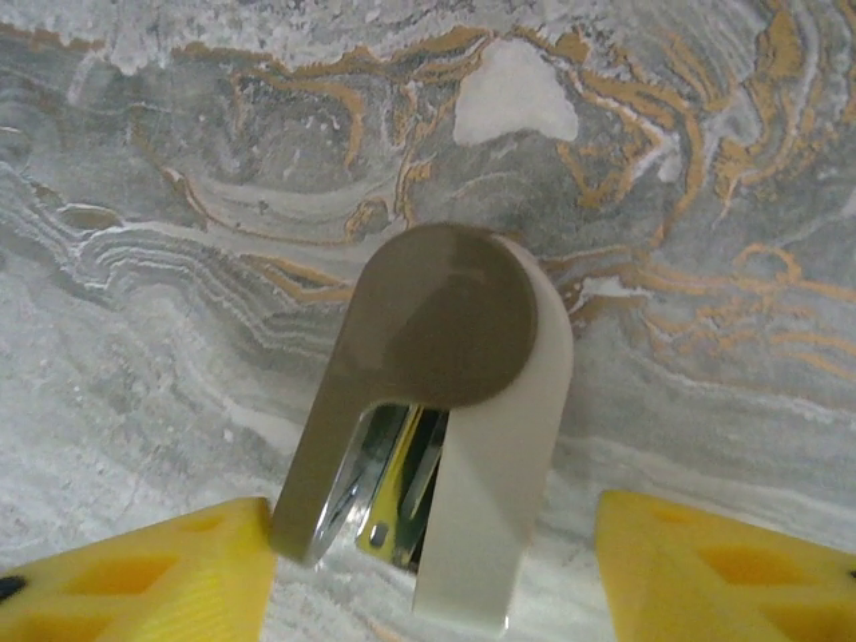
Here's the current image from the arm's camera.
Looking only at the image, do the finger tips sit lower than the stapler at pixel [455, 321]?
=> Yes
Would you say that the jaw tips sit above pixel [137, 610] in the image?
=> Yes
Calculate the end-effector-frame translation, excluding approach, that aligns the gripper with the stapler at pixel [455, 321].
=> Right 0.1 in and up 1.6 in
